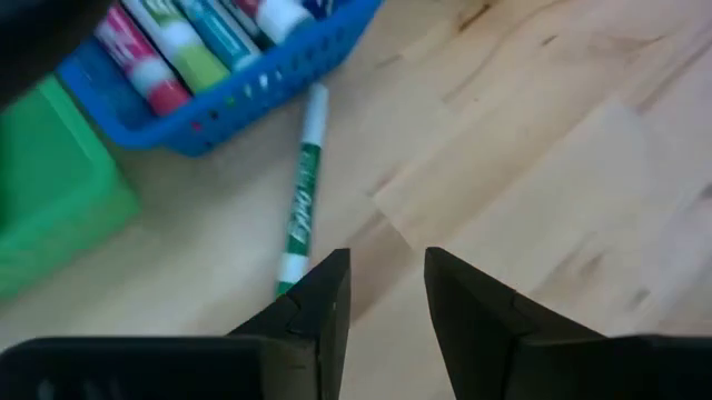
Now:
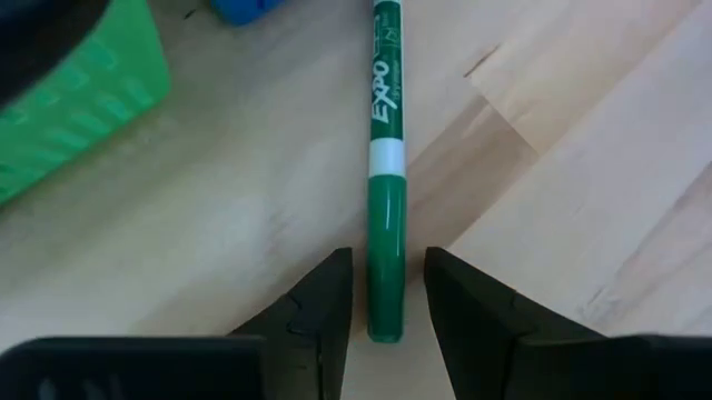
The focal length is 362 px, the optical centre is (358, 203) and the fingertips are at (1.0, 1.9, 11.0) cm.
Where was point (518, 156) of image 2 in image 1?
[405, 261]
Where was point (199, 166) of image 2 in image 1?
[155, 267]
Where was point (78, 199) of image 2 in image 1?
[57, 295]
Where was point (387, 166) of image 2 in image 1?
[290, 275]
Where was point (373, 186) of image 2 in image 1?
[280, 288]
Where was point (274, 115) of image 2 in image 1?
[215, 227]
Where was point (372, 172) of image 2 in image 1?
[279, 278]
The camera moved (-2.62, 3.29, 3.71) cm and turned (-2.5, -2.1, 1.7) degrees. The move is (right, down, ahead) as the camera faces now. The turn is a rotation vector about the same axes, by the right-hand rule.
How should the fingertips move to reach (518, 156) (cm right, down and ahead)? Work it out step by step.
In image 1: (405, 261)
Lens distortion: small
Corrected for the turn = (405, 261) rotated by (2.5, 2.1, -1.7) degrees = (420, 244)
Disparity in x = 420 − 518 = -98 px
Pixels from centre = 420 − 358 = 62 px
Depth = (focal length × move right − pixels from centre × move ahead) / disparity = (362 × (-2.62) − 62 × 3.71) / (-98) = (-948.44 − 230.02) / (-98) = -1178.46 / (-98) = 12.0 cm
Right of the camera = (x − centre x) × depth / focal length = (518 − 358) × 12.0 / 362 = 5.3 cm
Down from the camera = (y − centre y) × depth / focal length = (156 − 203) × 12.0 / 362 = -1.6 cm
From the fingertips = (right, down, depth) − fingertips = (5.3, -1.6, 12.0) − (1.0, 1.9, 11.0) = (4.3, -3.5, 1.0) cm
Between the fingers? no
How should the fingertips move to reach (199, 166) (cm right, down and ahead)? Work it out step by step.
In image 1: (155, 267)
Lens distortion: small
Corrected for the turn = (155, 267) rotated by (2.5, 2.1, -1.7) degrees = (175, 255)
Disparity in y = 255 − 166 = 89 px
Pixels from centre = 255 − 203 = 52 px
Depth = (focal length × move down − pixels from centre × move ahead) / disparity = (362 × 3.29 − 52 × 3.71) / 89 = (1190.98 − 192.92) / 89 = 998.06 / 89 = 11.2 cm
Right of the camera = (x − centre x) × depth / focal length = (199 − 358) × 11.2 / 362 = -4.9 cm
Down from the camera = (y − centre y) × depth / focal length = (166 − 203) × 11.2 / 362 = -1.1 cm
From the fingertips = (right, down, depth) − fingertips = (-4.9, -1.1, 11.2) − (1.0, 1.9, 11.0) = (-5.9, -3.0, 0.2) cm
Between the fingers? no
